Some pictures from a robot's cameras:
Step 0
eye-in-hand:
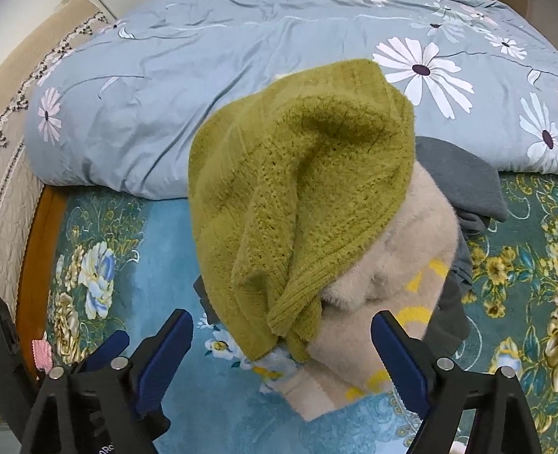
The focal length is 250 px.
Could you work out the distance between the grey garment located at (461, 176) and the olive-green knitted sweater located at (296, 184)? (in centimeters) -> 22.5
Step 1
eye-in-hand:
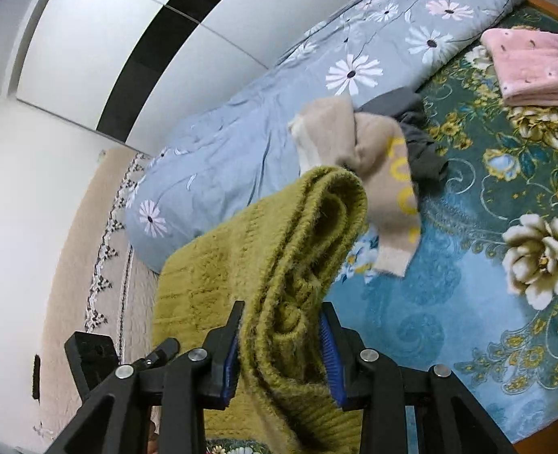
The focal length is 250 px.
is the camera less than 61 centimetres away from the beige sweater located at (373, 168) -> yes
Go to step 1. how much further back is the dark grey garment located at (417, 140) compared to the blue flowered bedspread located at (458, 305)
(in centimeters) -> 11.3
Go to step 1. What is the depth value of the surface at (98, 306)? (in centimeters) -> 80.4
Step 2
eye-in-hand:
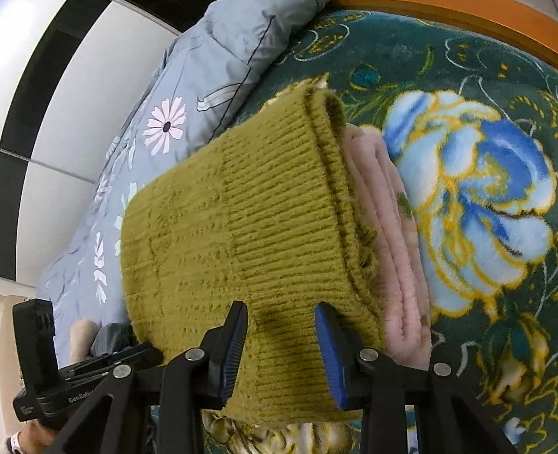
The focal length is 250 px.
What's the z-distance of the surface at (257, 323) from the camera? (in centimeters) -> 13.4
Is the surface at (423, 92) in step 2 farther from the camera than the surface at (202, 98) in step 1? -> no
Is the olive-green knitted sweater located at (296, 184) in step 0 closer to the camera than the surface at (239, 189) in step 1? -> yes
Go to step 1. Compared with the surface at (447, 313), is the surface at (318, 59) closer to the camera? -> no
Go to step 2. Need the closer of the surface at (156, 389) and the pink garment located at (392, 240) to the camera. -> surface at (156, 389)
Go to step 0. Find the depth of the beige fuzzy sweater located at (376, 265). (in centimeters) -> 20.4
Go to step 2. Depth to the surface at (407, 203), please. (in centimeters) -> 15.6
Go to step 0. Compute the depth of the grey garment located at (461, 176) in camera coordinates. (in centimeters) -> 25.3
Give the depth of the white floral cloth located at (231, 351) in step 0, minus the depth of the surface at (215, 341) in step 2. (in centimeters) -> 26.0
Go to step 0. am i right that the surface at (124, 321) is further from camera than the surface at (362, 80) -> yes
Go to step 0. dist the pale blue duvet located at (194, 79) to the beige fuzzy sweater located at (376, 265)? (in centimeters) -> 49.9
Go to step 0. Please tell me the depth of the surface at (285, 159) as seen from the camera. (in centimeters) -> 19.7
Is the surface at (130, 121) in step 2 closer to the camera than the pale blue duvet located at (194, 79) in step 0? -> no
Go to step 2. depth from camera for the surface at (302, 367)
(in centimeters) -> 12.1
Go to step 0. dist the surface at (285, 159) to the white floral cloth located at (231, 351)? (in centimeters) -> 29.7
